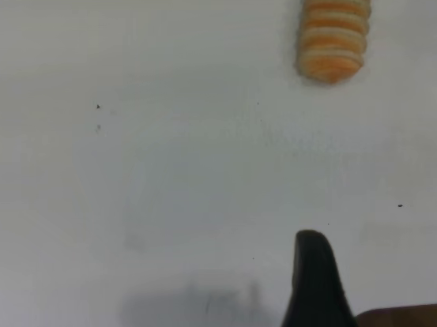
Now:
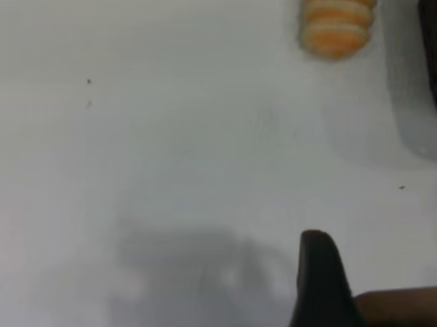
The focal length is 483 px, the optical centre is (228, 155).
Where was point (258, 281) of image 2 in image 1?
[261, 300]
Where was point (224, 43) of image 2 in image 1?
[225, 70]
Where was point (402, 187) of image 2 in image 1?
[401, 205]
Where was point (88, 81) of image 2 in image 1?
[96, 107]
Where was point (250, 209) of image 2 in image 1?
[252, 228]
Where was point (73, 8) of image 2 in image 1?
[82, 39]
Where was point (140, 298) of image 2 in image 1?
[143, 317]
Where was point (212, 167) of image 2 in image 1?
[214, 187]
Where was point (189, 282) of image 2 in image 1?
[191, 301]
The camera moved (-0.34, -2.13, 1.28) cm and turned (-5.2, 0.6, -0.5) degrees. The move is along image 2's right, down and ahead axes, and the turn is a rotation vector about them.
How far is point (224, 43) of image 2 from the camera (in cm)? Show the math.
In image 1: (225, 70)
Lens distortion: small
With the camera's turn undone = (225, 70) rotated by (5.2, -0.6, 0.5) degrees = (221, 24)
Shift in y = 24 - 43 = -19 px
Pixels from centre = 24 - 155 = -131 px
Depth = (focal length × move down - pixels from centre × move ahead) / shift = (483 × (-2.13) - (-131) × 1.28) / (-19) = (-1028.79 - (-167.68)) / (-19) = -861.11 / (-19) = 45.3 cm
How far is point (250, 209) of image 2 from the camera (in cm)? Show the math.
In image 1: (252, 228)
Lens distortion: small
With the camera's turn undone = (252, 228) rotated by (5.2, -0.6, 0.5) degrees = (246, 184)
Shift in y = 184 - 209 = -25 px
Pixels from centre = 184 - 155 = 29 px
Depth = (focal length × move down - pixels from centre × move ahead) / shift = (483 × (-2.13) - 29 × 1.28) / (-25) = (-1028.79 - 37.12) / (-25) = -1065.91 / (-25) = 42.6 cm
